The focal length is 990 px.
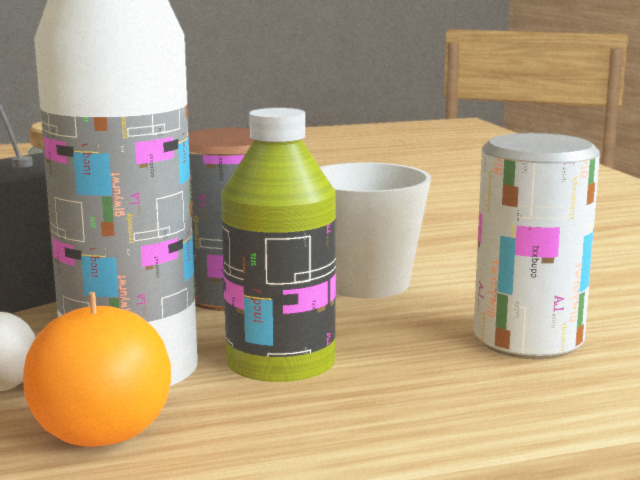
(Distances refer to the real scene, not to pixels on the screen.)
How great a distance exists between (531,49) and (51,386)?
80.67 inches

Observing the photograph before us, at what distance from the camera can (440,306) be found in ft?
2.160

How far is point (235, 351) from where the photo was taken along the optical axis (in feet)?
1.816

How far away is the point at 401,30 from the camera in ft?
12.909

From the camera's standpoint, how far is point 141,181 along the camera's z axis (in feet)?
1.649

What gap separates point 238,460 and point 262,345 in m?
0.090

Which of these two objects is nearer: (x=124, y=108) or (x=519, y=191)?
(x=124, y=108)

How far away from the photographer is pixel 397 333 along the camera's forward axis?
61.3 cm

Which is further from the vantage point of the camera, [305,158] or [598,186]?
[598,186]

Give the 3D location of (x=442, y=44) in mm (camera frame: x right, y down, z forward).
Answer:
(498, -795, 4028)

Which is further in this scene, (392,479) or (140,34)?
(140,34)

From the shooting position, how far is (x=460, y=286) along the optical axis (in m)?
0.696

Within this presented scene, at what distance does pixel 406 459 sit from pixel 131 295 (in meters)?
0.166

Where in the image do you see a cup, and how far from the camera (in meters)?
(376, 226), 0.650 meters

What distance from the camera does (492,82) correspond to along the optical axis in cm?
238.5

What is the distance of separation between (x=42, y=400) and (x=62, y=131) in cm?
13.5

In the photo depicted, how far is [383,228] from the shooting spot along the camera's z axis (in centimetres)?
65.2

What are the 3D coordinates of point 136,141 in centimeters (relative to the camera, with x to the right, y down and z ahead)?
(-9.2, -4.9, 49.6)
